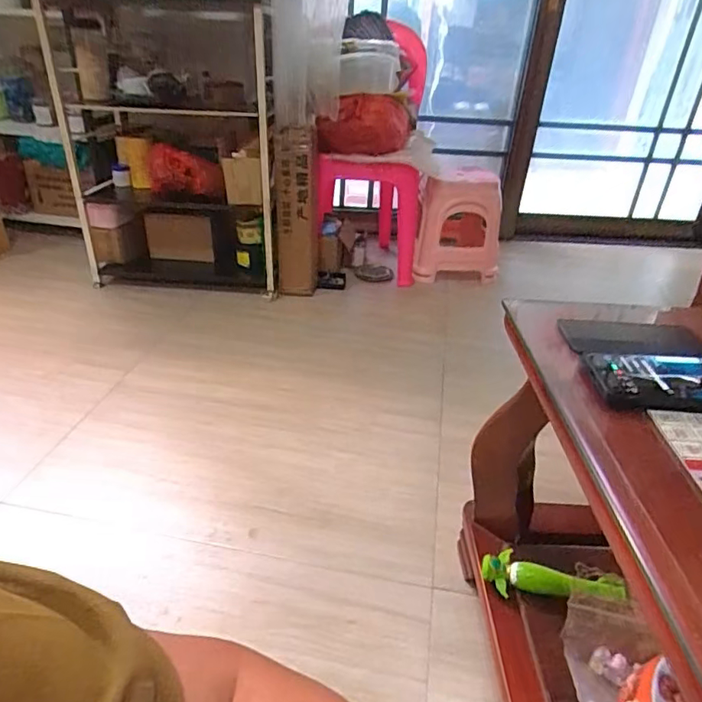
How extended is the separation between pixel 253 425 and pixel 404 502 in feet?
1.295

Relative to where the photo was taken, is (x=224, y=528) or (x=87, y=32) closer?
(x=224, y=528)

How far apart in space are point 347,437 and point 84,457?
1.840 feet

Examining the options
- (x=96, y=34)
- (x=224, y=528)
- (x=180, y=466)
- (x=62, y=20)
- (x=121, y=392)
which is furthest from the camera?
(x=62, y=20)

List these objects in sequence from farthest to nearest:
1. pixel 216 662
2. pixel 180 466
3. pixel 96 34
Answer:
pixel 96 34, pixel 180 466, pixel 216 662

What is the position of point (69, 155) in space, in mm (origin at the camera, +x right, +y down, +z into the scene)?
(-987, -684, 1841)

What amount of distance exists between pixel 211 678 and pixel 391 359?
1.315 meters

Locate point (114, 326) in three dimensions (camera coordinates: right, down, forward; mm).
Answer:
(-689, -70, 1535)

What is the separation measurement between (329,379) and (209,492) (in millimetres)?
464

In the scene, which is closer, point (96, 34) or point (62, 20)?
point (96, 34)

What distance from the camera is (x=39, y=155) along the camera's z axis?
1946 mm

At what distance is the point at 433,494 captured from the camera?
1.073 m

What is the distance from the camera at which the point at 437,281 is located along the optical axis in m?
2.011

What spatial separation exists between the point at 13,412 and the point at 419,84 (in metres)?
1.947

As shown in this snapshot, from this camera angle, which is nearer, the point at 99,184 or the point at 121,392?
the point at 121,392

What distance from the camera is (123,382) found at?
4.334 ft

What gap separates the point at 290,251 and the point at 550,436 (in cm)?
99.6

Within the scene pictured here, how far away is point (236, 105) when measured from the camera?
5.415 feet

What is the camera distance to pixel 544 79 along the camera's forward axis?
232.5cm

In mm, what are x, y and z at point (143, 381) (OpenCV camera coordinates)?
(-525, 78, 1334)

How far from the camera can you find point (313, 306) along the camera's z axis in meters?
1.750

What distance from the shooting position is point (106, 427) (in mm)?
1179

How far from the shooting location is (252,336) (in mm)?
1547
